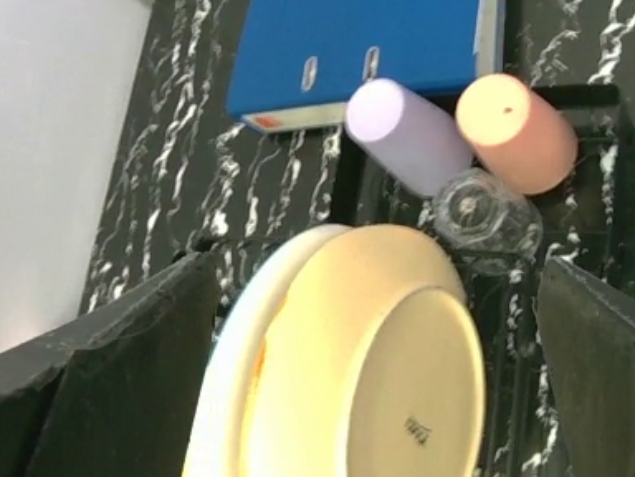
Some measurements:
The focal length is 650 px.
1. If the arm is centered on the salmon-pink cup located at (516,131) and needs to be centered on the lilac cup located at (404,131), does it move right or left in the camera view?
Left.
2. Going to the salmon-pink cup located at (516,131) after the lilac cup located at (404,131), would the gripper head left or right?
Right.
